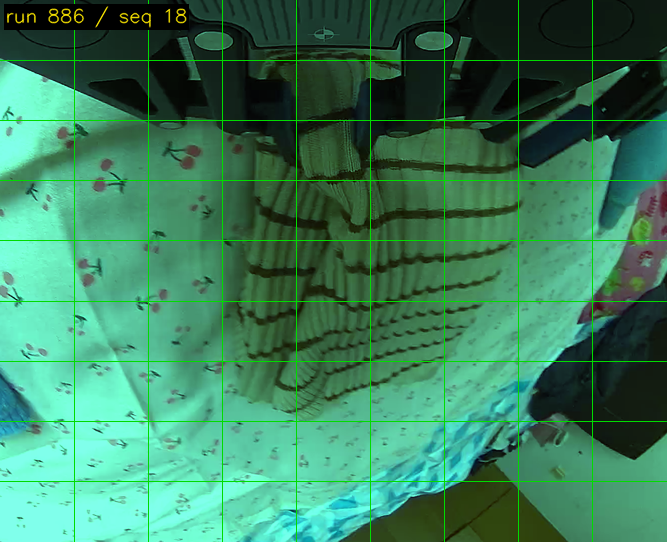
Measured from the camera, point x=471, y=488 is 199.3 centimetres away.
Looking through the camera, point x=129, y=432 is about 20.4 centimetres away.
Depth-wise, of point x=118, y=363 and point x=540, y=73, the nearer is point x=540, y=73.
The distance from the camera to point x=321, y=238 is 18.7 centimetres.
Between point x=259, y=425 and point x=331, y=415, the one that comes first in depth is point x=259, y=425.
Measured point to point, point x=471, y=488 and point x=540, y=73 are 255.5 centimetres apart.
